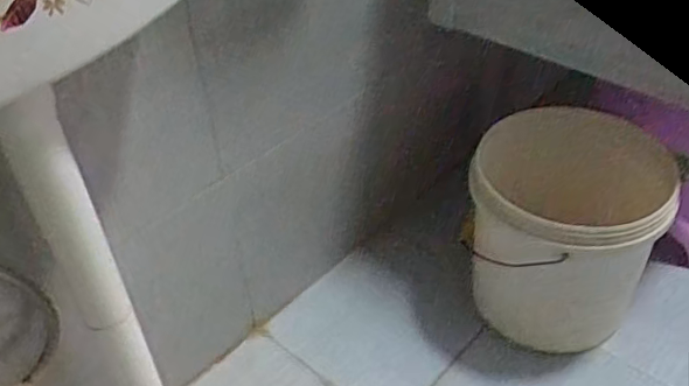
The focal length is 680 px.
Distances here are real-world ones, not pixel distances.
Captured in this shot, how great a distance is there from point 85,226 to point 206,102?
0.780ft

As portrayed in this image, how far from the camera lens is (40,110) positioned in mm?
546

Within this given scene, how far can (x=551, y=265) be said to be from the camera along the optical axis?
2.812 feet

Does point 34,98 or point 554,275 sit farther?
point 554,275

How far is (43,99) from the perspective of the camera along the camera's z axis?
544mm

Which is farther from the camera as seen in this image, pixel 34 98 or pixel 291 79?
pixel 291 79

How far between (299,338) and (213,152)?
34.5cm

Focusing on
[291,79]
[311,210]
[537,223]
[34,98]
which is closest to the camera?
[34,98]

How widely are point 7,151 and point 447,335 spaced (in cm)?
69.2

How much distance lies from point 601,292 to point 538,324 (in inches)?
4.04

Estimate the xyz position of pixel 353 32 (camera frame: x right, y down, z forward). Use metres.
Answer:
(0.012, -0.219, 0.933)

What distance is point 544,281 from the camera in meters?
0.888

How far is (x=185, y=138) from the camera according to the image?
81.2 cm

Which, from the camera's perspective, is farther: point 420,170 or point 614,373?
point 420,170

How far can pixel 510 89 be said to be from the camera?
102.9 centimetres

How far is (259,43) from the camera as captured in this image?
83.8 centimetres

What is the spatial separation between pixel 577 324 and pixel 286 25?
1.890 ft

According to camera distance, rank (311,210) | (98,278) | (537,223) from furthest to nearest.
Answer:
1. (311,210)
2. (537,223)
3. (98,278)

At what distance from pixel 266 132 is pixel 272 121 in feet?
0.060

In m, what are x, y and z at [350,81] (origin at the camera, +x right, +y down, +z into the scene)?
(0.009, -0.163, 0.997)

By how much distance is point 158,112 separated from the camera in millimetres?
768

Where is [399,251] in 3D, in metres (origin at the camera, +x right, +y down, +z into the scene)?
(0.094, 0.099, 1.166)

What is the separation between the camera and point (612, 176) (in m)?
1.040
